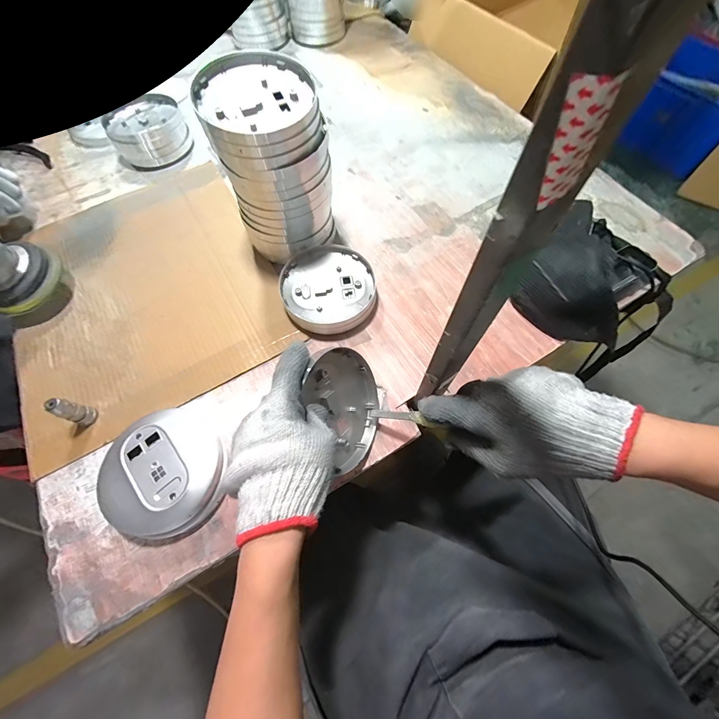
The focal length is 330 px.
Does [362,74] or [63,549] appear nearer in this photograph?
[63,549]

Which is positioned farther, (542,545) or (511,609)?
(542,545)

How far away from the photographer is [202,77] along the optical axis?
36.9 cm

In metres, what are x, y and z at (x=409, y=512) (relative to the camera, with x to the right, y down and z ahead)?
(0.099, 0.302, 0.646)

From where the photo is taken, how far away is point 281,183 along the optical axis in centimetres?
42.0

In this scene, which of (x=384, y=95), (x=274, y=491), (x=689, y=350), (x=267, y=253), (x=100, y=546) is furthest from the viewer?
(x=689, y=350)

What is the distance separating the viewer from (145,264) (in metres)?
0.523

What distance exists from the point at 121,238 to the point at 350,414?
0.489m

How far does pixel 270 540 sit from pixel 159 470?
0.198 m

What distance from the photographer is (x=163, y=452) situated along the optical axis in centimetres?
36.9

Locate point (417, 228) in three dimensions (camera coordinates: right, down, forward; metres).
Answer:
(0.099, -0.221, 0.554)

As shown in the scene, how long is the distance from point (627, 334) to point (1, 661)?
2.074m

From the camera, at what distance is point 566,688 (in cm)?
28.8

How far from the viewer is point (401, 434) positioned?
1.338 ft

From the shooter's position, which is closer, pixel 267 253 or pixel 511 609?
pixel 511 609

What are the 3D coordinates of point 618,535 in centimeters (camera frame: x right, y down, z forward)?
(73.2, 49.7, 92.3)

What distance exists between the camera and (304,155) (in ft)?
1.314

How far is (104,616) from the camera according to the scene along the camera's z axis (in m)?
0.331

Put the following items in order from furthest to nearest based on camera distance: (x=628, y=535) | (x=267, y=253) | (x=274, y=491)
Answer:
(x=628, y=535), (x=267, y=253), (x=274, y=491)

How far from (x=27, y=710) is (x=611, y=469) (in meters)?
1.436

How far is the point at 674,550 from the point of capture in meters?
0.873

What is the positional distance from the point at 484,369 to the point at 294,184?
1.164ft

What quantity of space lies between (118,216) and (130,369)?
11.87 inches
